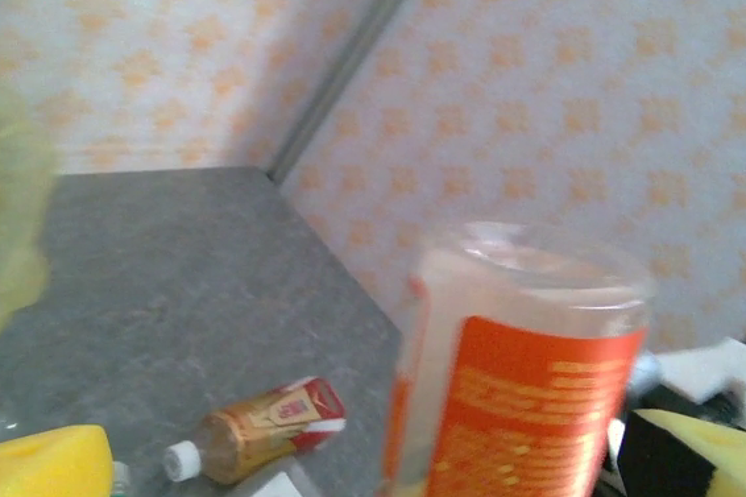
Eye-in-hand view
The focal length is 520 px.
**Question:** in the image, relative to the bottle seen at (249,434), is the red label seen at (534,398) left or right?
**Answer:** right

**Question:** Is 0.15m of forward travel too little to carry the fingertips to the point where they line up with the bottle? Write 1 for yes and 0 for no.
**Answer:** 1

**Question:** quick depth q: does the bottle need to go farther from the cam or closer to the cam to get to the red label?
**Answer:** closer

